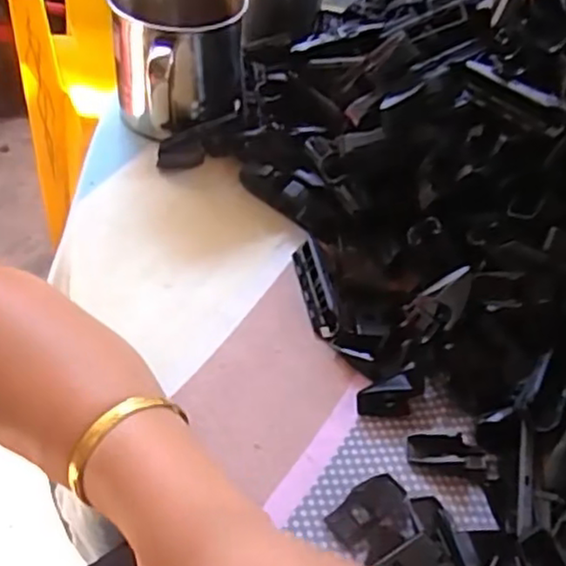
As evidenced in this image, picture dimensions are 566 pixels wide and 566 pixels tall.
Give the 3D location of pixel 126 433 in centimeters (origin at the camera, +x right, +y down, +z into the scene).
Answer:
(-6.5, 6.3, 27.1)

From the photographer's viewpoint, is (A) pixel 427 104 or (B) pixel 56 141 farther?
(B) pixel 56 141

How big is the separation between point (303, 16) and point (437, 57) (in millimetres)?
180

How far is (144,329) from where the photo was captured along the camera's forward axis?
1.228ft

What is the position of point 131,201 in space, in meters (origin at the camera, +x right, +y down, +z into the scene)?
(-0.100, -0.052, 0.438)

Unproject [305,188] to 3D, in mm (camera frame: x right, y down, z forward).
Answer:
(14, -60, 441)

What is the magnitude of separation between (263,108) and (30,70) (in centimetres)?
82.5

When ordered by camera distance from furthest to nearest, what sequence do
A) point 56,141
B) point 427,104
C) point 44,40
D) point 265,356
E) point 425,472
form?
point 56,141 → point 44,40 → point 427,104 → point 265,356 → point 425,472

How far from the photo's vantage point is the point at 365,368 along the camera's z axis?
1.205 feet

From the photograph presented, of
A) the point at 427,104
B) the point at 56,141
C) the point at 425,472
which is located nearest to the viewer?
the point at 425,472

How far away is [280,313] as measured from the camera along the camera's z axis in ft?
1.284

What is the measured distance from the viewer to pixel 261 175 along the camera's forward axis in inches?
17.64

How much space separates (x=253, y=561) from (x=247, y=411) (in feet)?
0.395

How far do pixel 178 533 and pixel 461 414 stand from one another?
18.0 cm

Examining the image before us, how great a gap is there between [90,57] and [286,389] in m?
1.158

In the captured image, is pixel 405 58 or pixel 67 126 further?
pixel 67 126

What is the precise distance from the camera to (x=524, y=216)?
1.236 ft

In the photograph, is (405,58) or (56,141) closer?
(405,58)

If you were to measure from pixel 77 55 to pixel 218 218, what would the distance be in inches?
40.80

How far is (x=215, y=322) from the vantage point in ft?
1.250

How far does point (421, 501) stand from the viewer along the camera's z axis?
0.317m

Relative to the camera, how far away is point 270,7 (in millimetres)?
563

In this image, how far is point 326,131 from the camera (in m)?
0.461
